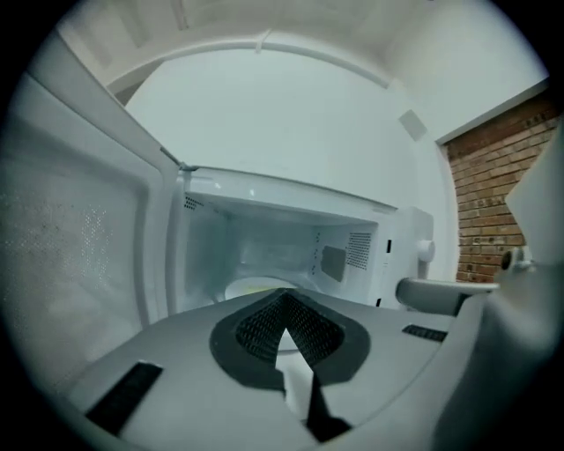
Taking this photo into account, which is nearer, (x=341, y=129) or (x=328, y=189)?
(x=328, y=189)

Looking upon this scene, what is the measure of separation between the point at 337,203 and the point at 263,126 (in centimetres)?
59.7

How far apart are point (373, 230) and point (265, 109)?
2.415 feet

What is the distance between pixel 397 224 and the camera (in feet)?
0.61

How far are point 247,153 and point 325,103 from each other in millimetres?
584

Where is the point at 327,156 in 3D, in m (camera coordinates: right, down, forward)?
(0.208, -0.324, 0.571)

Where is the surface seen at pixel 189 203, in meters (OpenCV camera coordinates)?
(-0.128, -0.029, 0.160)

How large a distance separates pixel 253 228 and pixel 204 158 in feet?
1.33

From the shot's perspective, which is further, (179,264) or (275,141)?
(275,141)

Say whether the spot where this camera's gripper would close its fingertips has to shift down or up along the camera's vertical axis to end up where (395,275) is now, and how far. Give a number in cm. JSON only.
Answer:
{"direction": "down", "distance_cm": 3.2}

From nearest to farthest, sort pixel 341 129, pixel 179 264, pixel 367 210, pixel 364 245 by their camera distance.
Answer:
1. pixel 179 264
2. pixel 367 210
3. pixel 364 245
4. pixel 341 129

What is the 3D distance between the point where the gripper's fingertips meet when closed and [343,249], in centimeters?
20.4

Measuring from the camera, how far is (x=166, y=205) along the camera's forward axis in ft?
0.38

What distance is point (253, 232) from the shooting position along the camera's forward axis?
41.7 cm

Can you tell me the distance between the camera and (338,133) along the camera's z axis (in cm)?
59.3

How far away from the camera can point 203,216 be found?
0.694 feet

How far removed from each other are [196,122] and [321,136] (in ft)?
2.07

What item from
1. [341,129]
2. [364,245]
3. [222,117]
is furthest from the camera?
[341,129]

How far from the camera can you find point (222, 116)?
0.52 m

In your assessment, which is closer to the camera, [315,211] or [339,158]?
[315,211]

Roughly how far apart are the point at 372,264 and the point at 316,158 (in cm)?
52.2

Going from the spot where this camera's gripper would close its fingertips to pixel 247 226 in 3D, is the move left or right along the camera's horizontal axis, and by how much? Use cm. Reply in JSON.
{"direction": "left", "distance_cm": 12.2}

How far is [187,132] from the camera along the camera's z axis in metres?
0.49

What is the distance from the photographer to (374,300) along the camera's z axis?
0.606 feet

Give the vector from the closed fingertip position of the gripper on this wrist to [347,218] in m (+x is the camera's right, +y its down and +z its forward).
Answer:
(0.096, -0.063, 0.093)

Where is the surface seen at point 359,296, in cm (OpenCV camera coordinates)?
(13.7, 13.0, 20.4)

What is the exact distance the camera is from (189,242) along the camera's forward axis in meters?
0.17
